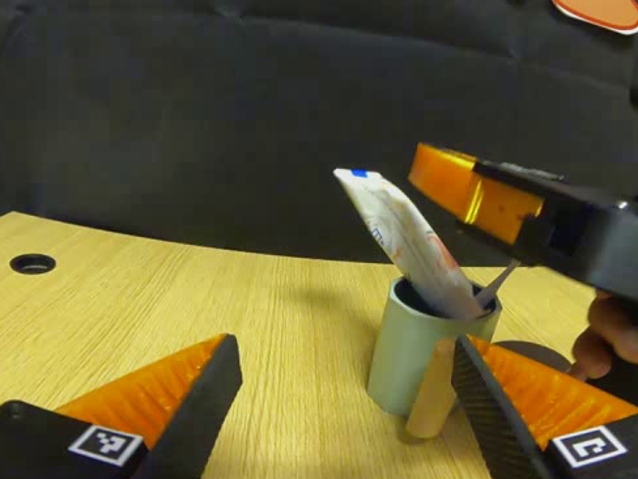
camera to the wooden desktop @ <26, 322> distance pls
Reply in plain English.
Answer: The distance between the lens and the wooden desktop @ <26, 322> is 0.324m.
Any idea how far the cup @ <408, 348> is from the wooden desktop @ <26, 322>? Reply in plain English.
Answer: The Euclidean distance from the cup @ <408, 348> to the wooden desktop @ <26, 322> measures 0.340m.
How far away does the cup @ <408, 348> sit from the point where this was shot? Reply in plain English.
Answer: The cup @ <408, 348> lies at roughly 0.266m from the camera.
